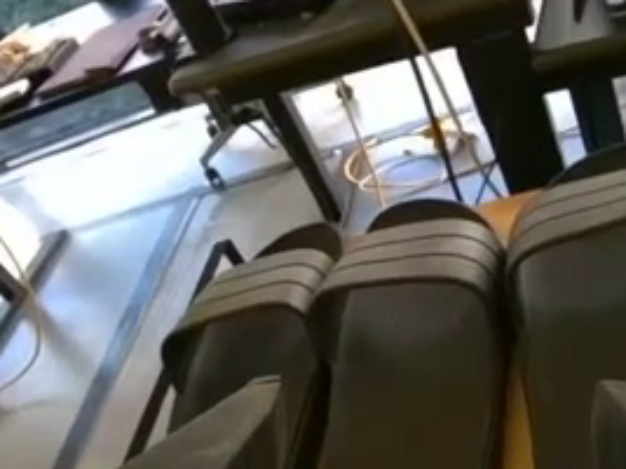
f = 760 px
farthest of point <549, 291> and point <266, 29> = point <266, 29>
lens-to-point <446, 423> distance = 319 millimetres
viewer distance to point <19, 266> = 3222 millimetres
